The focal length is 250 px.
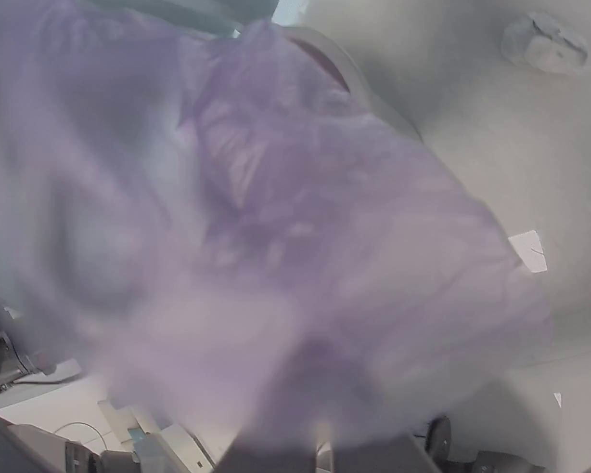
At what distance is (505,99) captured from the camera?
23.3cm

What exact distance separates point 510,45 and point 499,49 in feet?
0.07

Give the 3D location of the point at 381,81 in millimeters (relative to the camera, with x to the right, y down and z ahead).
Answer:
(134, -249, 345)

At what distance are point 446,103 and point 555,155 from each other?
6.57 inches

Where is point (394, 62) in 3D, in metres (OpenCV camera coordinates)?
(0.152, -0.274, 0.322)

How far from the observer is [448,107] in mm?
287

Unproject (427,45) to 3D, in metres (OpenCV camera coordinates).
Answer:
(0.191, -0.287, 0.282)

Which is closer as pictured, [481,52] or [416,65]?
[481,52]

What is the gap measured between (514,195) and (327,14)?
1.525 ft

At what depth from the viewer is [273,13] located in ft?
1.36

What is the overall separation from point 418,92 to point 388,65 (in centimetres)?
7.1

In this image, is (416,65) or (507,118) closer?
(507,118)

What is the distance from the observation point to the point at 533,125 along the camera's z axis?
0.22 metres

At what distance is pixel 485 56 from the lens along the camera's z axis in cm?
23.2

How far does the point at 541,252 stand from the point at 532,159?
0.13 metres

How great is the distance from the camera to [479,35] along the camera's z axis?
0.23 m

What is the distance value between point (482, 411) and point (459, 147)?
454 millimetres

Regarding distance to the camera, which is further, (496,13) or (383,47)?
(383,47)

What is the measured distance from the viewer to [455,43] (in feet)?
0.83

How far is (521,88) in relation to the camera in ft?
0.70

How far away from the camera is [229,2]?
34.4cm
